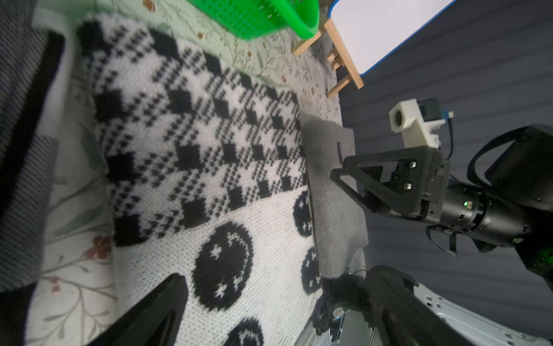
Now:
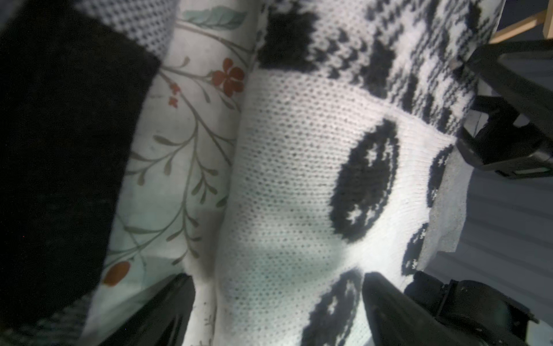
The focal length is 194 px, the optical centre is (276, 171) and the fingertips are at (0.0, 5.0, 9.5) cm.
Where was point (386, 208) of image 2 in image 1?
[255, 266]
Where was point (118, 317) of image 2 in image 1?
out of view
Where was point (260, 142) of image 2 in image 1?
[128, 288]
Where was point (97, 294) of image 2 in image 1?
out of view
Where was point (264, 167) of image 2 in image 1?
[136, 302]
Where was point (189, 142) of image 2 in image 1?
[76, 305]
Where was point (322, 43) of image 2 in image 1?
[146, 225]
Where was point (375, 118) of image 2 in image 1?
[206, 234]
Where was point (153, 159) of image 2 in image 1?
[47, 334]
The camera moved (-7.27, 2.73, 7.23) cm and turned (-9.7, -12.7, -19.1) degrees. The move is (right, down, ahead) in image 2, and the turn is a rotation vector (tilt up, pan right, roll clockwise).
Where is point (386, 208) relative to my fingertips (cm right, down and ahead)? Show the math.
Match in image 1: (255, 266)
Lens distortion: small
Corrected for the turn = (255, 266) rotated by (9.7, 12.7, 19.1) degrees = (275, 223)
Shift in x = 275 - 386 = -111 px
Pixels from centre = 275 - 276 = -1 px
Depth = (focal length * move right - pixels from centre * move ahead) / shift = (194 * (-7.27) - (-1) * 7.23) / (-111) = (-1410.38 - (-7.23)) / (-111) = -1403.15 / (-111) = 12.6 cm
Right of the camera: about 7.2 cm
Down from the camera: about 2.2 cm
From the fingertips = (right, down, depth) - fingertips = (7.2, 2.2, 12.6) - (0.0, 5.0, 9.5) = (7.2, -2.8, 3.1) cm
Between the fingers? no
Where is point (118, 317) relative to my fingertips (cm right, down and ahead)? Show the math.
Match in image 1: out of view, so can't triangulate
Depth: about 8.3 cm
Right of the camera: about -6.8 cm
Down from the camera: about 5.9 cm
From the fingertips = (right, down, depth) - fingertips = (-6.8, 5.9, 8.3) - (0.0, 5.0, 9.5) = (-6.8, 0.9, -1.2) cm
Between the fingers? no
